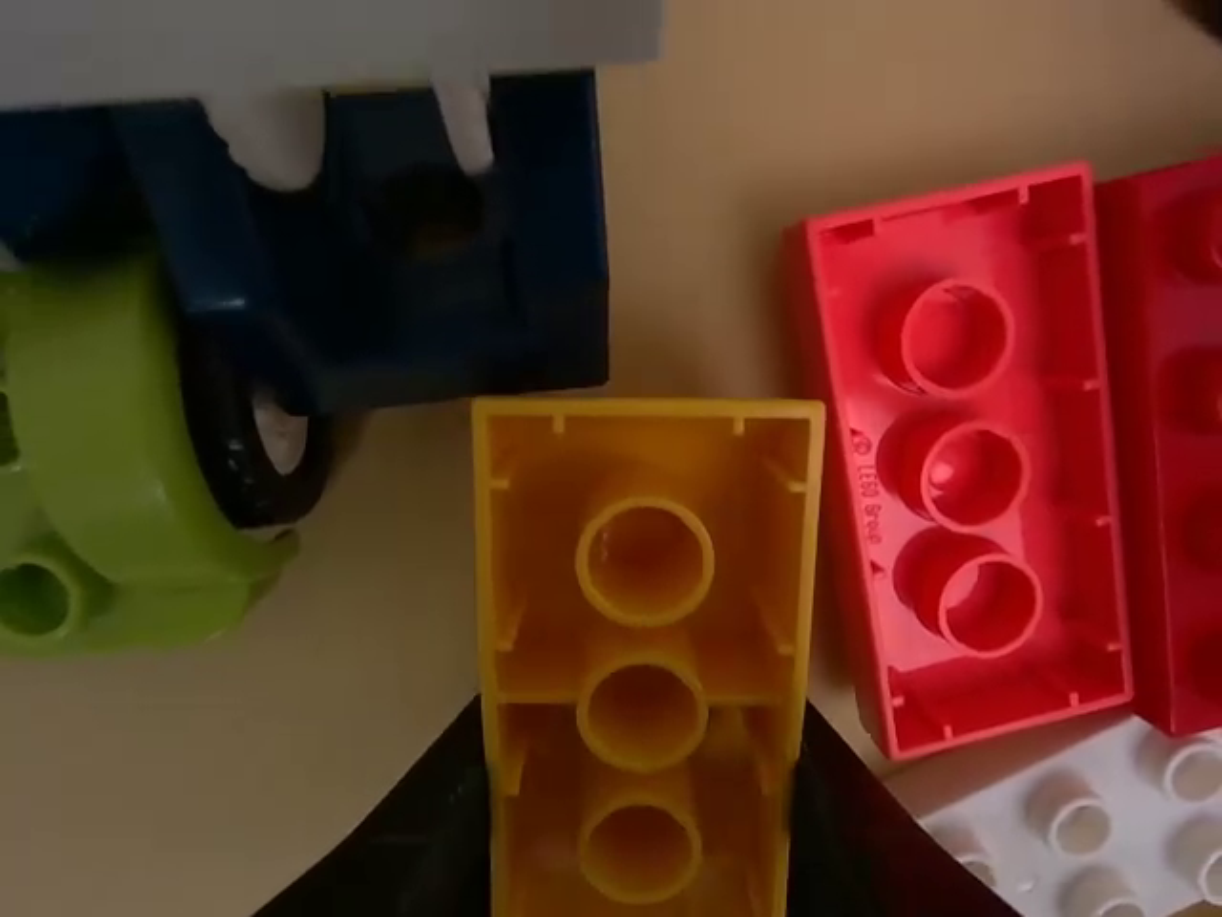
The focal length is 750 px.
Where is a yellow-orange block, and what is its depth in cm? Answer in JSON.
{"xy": [642, 639], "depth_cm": 7.6}
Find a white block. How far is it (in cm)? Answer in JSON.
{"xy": [1068, 826], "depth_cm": 9.8}
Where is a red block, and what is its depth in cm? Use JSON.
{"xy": [974, 461], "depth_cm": 9.1}
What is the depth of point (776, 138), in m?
0.087
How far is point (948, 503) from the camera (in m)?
0.092
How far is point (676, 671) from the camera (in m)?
0.073
